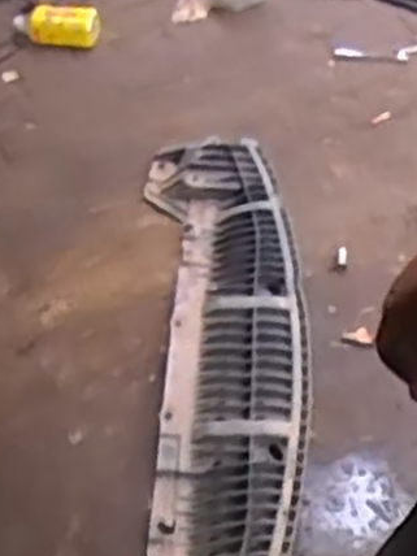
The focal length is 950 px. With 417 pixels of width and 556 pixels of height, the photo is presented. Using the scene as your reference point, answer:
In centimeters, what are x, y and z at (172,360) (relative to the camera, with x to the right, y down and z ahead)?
(-5.7, 13.0, 154.1)

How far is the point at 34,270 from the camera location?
167.9 cm

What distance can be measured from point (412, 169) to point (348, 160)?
0.429 ft

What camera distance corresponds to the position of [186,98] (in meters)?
1.884

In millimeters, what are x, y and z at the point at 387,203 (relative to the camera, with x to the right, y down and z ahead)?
(338, -142, 1767)

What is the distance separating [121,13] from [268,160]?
0.513 meters

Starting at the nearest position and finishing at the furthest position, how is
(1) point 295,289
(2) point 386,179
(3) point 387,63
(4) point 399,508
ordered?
(4) point 399,508, (1) point 295,289, (2) point 386,179, (3) point 387,63

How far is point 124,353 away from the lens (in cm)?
157.8

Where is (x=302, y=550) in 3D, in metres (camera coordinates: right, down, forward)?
(0.134, 0.384, 1.380)

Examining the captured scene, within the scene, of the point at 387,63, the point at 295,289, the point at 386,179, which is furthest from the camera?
the point at 387,63

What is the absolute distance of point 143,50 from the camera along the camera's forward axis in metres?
1.956

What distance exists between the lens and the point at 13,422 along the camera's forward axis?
1.500m

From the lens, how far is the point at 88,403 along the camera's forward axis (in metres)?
1.516

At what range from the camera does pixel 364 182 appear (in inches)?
70.49

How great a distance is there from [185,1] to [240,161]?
48.1cm

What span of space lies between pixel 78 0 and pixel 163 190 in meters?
0.501

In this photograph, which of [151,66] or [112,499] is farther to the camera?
[151,66]

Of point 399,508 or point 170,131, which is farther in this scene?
point 170,131

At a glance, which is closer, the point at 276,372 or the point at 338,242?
the point at 276,372

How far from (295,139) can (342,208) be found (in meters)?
0.186

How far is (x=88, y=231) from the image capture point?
1.723 metres

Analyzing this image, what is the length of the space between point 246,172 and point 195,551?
0.711m

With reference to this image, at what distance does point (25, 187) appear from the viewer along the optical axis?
1.781 m
